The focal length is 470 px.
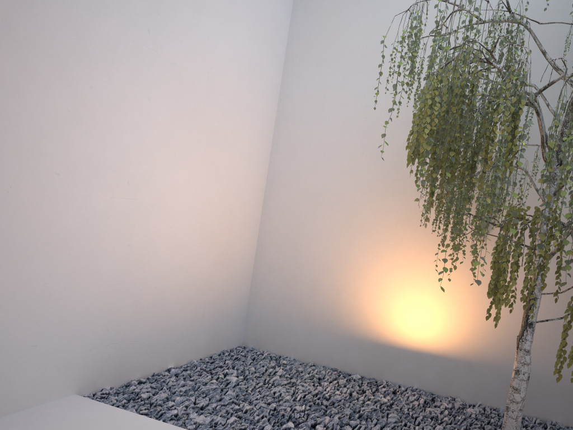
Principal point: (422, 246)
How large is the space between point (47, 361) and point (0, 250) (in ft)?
2.15

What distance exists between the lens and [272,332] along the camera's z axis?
3.99m

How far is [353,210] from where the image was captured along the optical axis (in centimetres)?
379

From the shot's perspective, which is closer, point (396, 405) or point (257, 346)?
point (396, 405)

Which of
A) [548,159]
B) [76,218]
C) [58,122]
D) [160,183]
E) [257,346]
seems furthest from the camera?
[257,346]

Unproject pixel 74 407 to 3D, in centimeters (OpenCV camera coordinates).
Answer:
(-181, 85, 250)

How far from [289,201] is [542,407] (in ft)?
8.48

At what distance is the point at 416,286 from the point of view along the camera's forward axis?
3643mm

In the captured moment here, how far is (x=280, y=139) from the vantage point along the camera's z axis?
3.97 meters

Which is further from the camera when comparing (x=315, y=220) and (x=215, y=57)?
(x=315, y=220)

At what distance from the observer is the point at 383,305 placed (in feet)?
12.2

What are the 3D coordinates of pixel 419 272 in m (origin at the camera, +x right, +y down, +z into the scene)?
(0.01, 0.20, 3.64)

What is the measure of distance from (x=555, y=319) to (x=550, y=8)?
2.21 metres

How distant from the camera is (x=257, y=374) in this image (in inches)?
135

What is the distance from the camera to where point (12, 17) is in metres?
2.06

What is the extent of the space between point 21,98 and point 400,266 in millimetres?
2423

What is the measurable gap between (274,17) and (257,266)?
203 cm

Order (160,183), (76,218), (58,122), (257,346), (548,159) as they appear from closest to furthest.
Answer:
(548,159)
(58,122)
(76,218)
(160,183)
(257,346)

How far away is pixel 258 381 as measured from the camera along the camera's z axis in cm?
333

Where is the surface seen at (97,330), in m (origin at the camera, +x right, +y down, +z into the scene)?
(-1.85, 0.48, 2.71)

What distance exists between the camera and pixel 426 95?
1.96 meters

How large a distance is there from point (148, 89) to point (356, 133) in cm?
149

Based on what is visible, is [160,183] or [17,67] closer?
[17,67]
